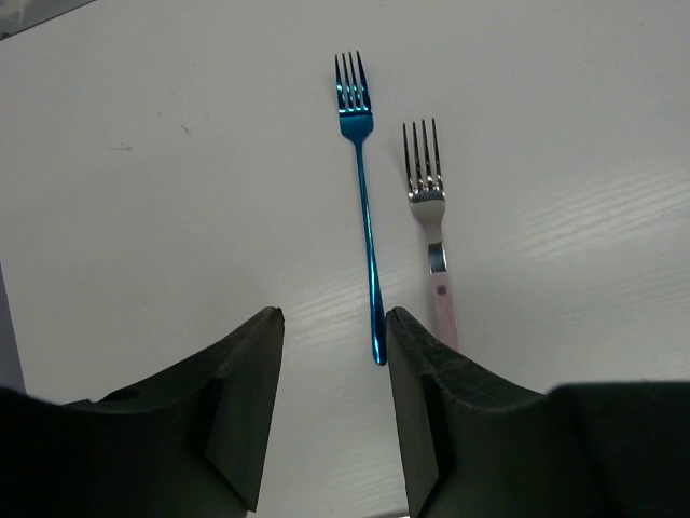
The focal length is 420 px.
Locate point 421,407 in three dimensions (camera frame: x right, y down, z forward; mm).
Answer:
(14, 28, 82)

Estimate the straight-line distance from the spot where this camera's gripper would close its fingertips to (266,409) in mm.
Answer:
40

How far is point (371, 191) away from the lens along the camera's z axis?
29.4cm

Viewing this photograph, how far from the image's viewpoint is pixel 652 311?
26.1 centimetres

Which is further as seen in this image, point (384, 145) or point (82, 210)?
point (82, 210)

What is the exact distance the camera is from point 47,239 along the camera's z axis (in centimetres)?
32.8

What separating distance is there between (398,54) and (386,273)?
0.156 metres

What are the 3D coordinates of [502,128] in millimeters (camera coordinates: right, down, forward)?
(105, -92, 284)

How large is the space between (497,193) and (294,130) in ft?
0.490

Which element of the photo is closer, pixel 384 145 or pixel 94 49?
pixel 384 145

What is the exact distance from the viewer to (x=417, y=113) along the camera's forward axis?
293mm

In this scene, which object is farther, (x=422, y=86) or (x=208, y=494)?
(x=422, y=86)

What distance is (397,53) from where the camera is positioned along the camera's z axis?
11.75 inches

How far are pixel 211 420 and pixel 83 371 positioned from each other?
0.298m

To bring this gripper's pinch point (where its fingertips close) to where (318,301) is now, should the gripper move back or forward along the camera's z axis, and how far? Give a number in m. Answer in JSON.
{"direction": "forward", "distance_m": 0.144}

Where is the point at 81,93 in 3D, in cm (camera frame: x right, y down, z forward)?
(-21.4, -13.7, 33.4)

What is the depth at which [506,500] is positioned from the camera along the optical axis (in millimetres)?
47

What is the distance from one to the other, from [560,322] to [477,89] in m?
0.166

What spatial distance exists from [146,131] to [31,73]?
11.7 cm

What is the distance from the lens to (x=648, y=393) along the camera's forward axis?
3.3 centimetres

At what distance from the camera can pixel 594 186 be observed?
272mm

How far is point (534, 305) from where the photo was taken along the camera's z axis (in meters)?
0.272

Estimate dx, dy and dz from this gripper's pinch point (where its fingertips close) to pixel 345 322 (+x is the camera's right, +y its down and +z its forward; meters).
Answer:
(0.004, 0.023, 0.140)

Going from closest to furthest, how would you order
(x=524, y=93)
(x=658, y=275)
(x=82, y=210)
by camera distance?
(x=658, y=275)
(x=524, y=93)
(x=82, y=210)

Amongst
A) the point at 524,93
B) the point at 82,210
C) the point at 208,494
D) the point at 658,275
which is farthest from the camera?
the point at 82,210

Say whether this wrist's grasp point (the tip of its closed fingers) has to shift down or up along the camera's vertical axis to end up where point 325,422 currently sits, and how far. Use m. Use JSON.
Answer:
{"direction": "down", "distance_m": 0.091}

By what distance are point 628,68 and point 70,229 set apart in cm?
41.7
